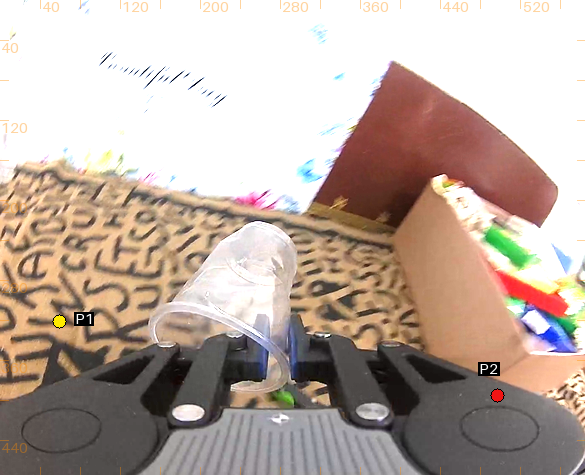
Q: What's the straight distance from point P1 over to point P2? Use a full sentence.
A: From point P1 to point P2 it is 25.4 cm.
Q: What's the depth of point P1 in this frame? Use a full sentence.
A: Point P1 lies at roughly 17.7 cm from the camera.
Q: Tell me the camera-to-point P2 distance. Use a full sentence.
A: Point P2 has a depth from the camera of 5.6 cm.
